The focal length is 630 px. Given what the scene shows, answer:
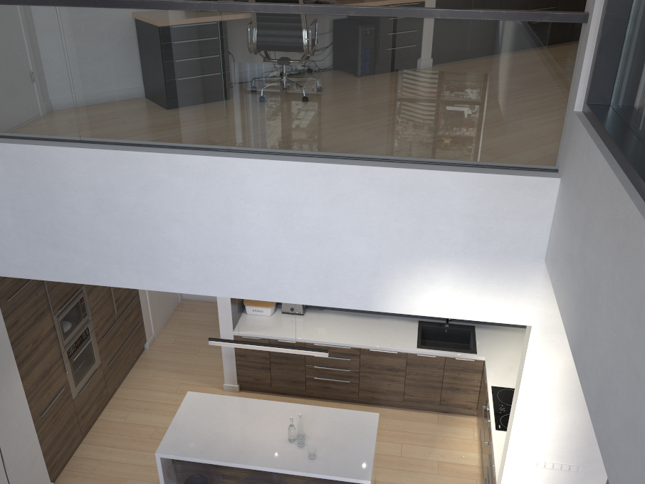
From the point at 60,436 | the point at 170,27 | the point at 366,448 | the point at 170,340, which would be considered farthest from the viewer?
the point at 170,340

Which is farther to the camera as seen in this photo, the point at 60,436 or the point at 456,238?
the point at 60,436

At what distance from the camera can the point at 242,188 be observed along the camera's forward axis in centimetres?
406

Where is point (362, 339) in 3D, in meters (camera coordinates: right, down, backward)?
(0.43, 1.05, -6.78)

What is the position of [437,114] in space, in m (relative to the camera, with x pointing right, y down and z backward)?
(0.68, -0.75, -3.73)

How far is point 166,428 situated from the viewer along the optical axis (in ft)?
22.2

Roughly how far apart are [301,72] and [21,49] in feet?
5.83

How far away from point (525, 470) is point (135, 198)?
11.4 feet

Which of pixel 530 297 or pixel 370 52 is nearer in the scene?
pixel 370 52

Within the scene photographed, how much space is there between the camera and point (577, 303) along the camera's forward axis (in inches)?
121

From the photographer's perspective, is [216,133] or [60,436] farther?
[60,436]

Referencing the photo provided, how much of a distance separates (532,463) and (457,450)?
186cm

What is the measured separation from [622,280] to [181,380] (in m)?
5.97

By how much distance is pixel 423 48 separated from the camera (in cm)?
358

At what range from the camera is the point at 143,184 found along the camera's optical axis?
4.17 meters

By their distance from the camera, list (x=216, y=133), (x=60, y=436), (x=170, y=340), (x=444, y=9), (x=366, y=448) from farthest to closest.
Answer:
1. (x=170, y=340)
2. (x=60, y=436)
3. (x=366, y=448)
4. (x=216, y=133)
5. (x=444, y=9)

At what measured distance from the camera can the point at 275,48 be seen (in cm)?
371

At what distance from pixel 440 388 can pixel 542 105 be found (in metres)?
3.97

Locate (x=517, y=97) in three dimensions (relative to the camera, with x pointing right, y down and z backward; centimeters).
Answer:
(112, -82, -361)

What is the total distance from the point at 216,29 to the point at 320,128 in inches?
32.8

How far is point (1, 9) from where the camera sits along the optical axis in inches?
153

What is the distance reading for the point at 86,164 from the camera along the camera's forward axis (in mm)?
4166

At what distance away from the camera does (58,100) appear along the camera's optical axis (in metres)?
4.10
